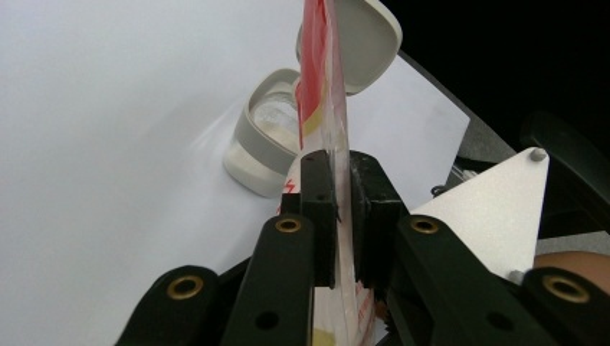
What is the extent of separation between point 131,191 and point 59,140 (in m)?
0.07

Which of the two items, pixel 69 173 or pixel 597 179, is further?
pixel 597 179

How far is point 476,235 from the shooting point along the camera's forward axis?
12.5 centimetres

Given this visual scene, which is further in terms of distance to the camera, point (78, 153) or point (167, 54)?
point (167, 54)

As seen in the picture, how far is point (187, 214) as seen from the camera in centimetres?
28.8

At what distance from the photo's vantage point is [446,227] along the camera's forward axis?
0.240 ft

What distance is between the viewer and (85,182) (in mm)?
265

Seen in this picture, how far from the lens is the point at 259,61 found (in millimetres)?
385

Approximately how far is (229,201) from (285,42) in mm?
231

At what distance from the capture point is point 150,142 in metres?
0.30

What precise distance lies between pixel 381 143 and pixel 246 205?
0.20 m

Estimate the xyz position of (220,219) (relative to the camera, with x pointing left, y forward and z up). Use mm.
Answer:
(80, 297, -44)

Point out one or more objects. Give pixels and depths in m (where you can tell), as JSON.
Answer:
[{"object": "container", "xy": [262, 137], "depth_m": 0.231}, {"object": "bag", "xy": [317, 74]}]

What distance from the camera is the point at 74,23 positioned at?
1.025 feet

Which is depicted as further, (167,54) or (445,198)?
(167,54)

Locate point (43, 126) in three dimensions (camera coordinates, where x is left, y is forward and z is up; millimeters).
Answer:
(227, 268, 41)

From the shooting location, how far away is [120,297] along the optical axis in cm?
24.5

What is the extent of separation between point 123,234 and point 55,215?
0.170 ft
